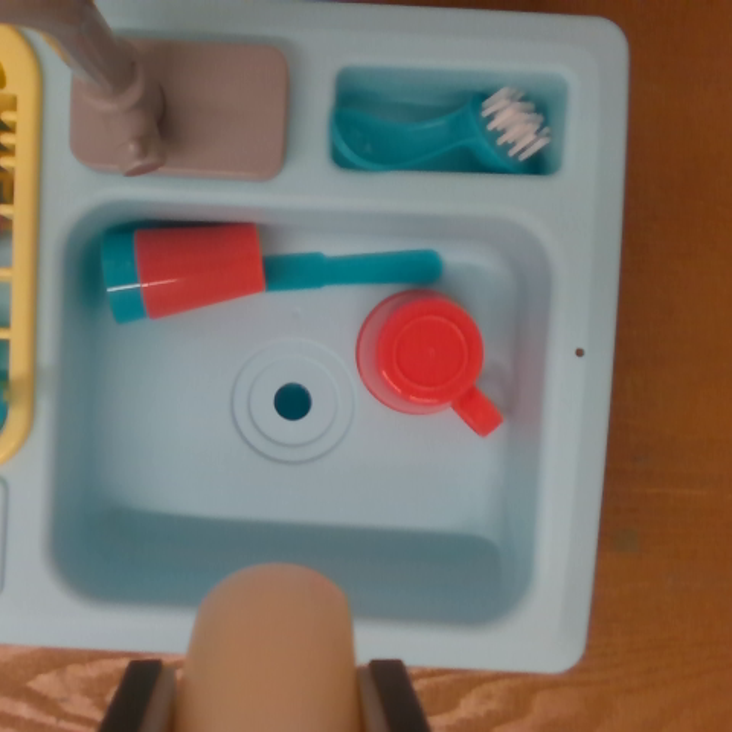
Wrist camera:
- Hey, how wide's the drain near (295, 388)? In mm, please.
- 57 mm.
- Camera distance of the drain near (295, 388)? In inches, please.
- 17.5 in.
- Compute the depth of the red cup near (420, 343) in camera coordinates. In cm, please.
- 39.6 cm.
